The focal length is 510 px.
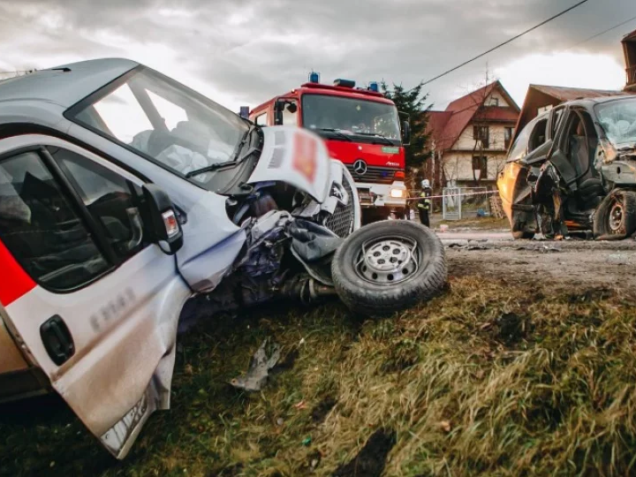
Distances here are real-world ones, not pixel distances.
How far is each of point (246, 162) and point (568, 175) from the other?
4199 millimetres

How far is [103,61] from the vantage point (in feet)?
13.0

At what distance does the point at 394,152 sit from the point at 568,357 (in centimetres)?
835

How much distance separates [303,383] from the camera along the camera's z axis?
118 inches

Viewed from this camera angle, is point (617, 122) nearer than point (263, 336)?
No

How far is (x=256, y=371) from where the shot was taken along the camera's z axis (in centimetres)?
325

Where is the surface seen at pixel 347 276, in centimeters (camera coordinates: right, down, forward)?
(19, 24, 322)

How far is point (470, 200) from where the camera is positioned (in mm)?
27360

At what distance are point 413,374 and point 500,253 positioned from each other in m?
2.51

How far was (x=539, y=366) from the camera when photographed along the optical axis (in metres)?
2.14

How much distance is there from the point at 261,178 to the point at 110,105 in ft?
3.46

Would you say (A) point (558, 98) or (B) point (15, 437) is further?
(A) point (558, 98)

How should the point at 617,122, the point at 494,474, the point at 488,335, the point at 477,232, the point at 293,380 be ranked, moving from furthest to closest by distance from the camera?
the point at 477,232, the point at 617,122, the point at 293,380, the point at 488,335, the point at 494,474

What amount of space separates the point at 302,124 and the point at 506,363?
7.59 metres

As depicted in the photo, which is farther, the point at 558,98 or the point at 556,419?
the point at 558,98

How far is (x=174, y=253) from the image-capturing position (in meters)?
3.01

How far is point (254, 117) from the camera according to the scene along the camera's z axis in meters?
11.1

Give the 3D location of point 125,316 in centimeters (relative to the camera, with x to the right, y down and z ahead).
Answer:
(-94, 39, 257)

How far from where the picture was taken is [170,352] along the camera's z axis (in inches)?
112

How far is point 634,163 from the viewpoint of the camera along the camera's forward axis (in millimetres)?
4929

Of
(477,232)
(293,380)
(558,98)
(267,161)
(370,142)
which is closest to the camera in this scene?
(293,380)

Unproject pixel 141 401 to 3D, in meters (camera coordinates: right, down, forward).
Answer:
(-0.88, 0.82, 2.63)

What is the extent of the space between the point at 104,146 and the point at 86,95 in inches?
15.5
